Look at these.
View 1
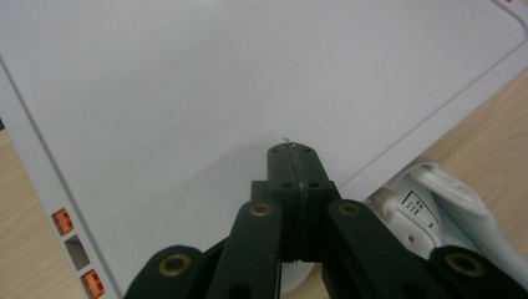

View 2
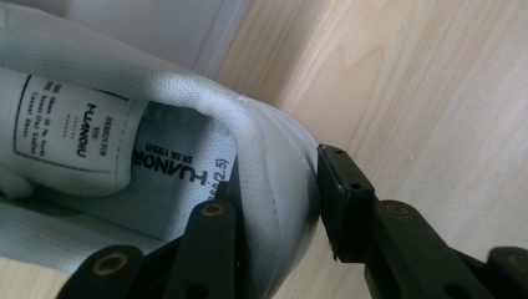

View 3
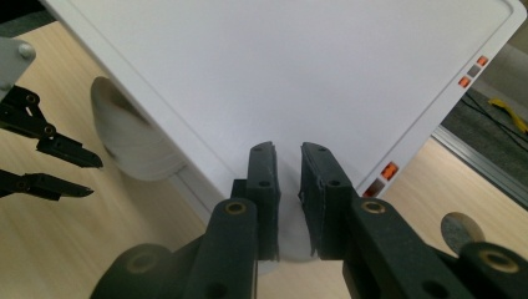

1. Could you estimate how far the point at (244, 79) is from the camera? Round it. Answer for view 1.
13 centimetres
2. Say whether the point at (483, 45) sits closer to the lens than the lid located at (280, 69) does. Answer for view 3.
no
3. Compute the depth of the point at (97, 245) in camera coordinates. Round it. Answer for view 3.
25 centimetres
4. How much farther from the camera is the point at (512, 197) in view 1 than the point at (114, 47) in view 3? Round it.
14 centimetres
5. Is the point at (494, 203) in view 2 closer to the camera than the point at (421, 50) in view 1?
no
